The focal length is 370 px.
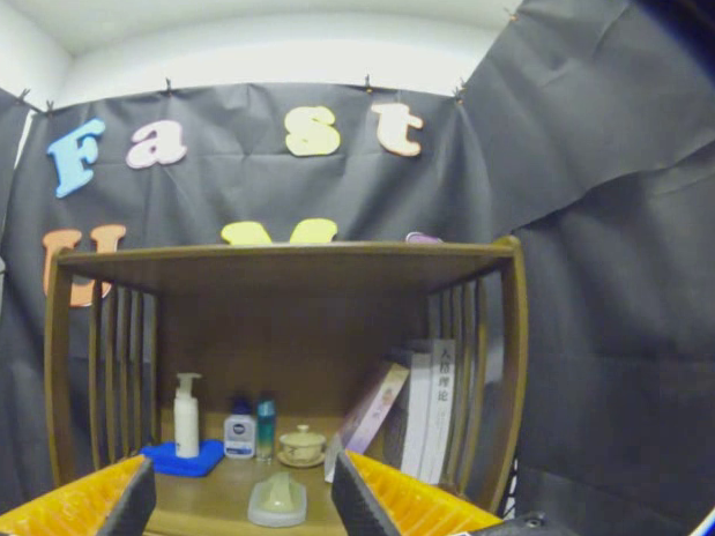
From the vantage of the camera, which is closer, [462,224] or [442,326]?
[442,326]

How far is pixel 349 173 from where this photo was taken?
1.241 m

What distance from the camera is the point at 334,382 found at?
2.202 ft

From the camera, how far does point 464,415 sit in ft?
1.584

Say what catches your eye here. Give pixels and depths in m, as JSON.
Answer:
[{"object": "wooden countertop", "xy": [217, 510], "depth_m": 0.367}]

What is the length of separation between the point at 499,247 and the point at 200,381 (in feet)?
1.930

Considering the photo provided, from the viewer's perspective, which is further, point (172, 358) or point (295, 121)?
point (295, 121)

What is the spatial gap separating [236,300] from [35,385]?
2.756ft

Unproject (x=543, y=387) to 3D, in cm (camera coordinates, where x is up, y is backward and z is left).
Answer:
(-35.0, -91.5, -56.3)

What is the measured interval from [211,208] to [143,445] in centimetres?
85.0

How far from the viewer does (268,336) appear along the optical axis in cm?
67.5

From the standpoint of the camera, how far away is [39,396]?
77.8 cm

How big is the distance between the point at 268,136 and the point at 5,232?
40.58 inches

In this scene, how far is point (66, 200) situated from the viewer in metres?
0.976

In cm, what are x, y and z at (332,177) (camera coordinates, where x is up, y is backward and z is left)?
(35.2, -123.1, 7.1)

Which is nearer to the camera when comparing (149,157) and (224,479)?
(224,479)

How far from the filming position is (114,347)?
18.36 inches

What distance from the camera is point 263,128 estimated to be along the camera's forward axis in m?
1.254
